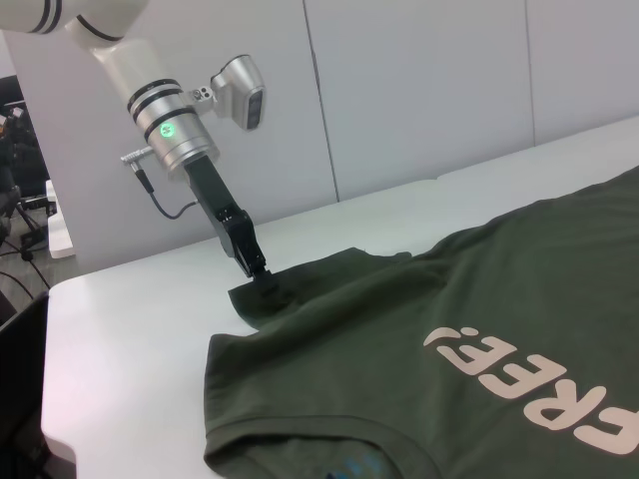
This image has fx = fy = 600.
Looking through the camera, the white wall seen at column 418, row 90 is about 38.1 inches away.
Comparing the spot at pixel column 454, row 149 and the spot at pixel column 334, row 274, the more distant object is the spot at pixel column 454, row 149.
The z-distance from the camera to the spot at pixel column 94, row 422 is 18.8 inches.
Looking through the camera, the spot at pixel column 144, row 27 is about 32.1 inches away.
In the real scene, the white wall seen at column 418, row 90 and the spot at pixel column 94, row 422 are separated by 27.7 inches, point to point.
